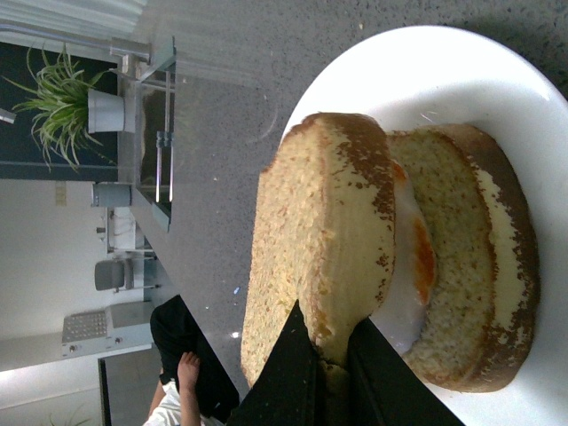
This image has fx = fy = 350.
From where the picture was taken, point (317, 201) is about 8.0 cm away.
From where the picture was taken, point (441, 390) is about 14.7 cm away.
From where the picture was taken, point (292, 139) is about 11.3 cm away.
